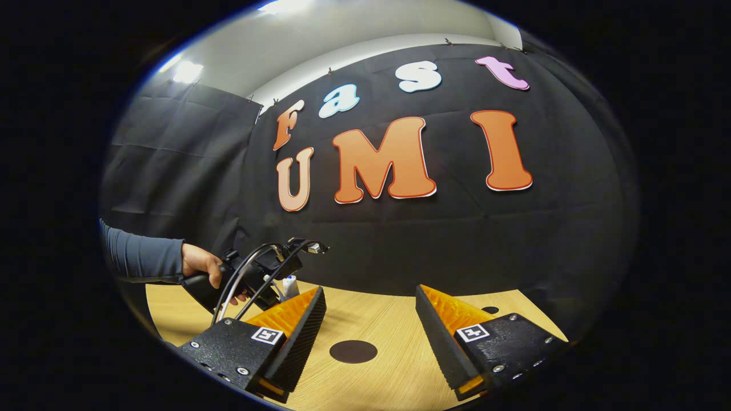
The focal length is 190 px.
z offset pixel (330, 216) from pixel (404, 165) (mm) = 142
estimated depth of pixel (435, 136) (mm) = 491
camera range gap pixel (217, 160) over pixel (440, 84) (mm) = 330
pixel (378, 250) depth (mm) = 588
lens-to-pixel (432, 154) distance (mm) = 495
